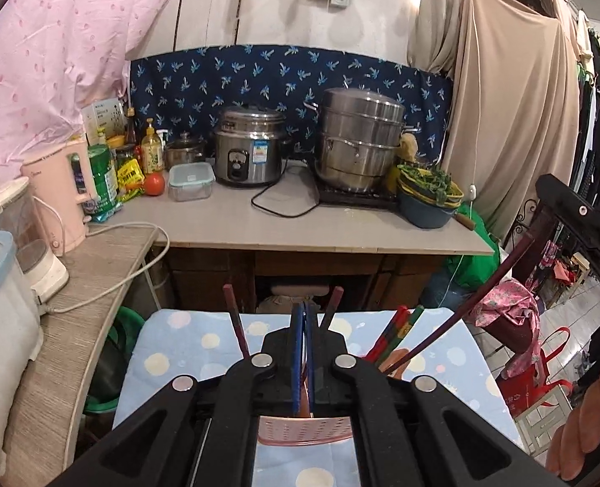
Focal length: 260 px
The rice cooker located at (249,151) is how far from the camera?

Somewhere near 76.5 centimeters.

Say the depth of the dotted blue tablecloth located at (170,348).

Depth: 38.3 centimeters.

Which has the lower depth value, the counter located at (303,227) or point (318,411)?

Point (318,411).

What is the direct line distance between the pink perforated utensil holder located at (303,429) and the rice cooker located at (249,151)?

It comes to 74.8 centimeters.

